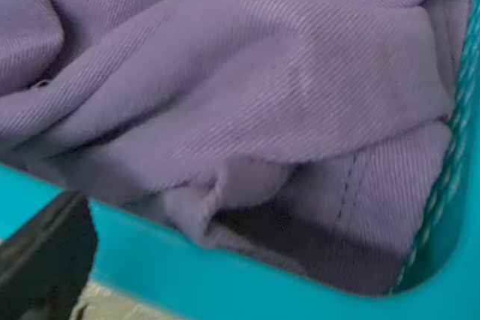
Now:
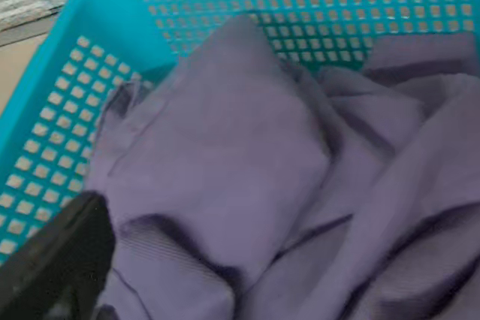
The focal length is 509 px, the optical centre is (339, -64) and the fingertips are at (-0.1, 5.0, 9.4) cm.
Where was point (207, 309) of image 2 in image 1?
[26, 48]
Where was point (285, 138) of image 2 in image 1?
out of view
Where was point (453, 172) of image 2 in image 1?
out of view
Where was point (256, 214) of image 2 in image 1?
out of view
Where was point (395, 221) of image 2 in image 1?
out of view
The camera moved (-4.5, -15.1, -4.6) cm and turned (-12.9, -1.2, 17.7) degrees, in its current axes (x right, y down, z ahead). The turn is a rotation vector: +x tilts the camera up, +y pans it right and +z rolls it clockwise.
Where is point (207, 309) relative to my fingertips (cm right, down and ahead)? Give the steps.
Same point in image 1: (26, 48)
Lens distortion: small
With the camera's turn undone = (26, 48) rotated by (12.9, 1.2, -17.7) degrees = (82, 16)
Shift in y = 16 - 309 = -293 px
Pixels from centre = 16 - (-64) = 80 px
Depth = (focal length * move down - pixels from centre * move ahead) / shift = (509 * (-15.1) - 80 * (-4.6)) / (-293) = (-7685.9 - (-368)) / (-293) = -7317.9 / (-293) = 25.0 cm
Right of the camera ~ -6.5 cm
Down from the camera ~ 17.2 cm
From the fingertips = (right, down, depth) - fingertips = (-6.5, 17.2, 25.0) - (-0.1, 5.0, 9.4) = (-6.4, 12.2, 15.6) cm
Is that point where the fingertips would close? no
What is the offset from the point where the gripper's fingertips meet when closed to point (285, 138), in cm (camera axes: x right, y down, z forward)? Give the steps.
Same point in image 1: out of view, so can't triangulate
Depth by eye ~ 27.3 cm
Right of the camera ~ -2.9 cm
Down from the camera ~ 10.2 cm
From the fingertips = (right, down, depth) - fingertips = (-2.9, 10.2, 27.3) - (-0.1, 5.0, 9.4) = (-2.8, 5.2, 17.9) cm
Is that point where the fingertips would close? no
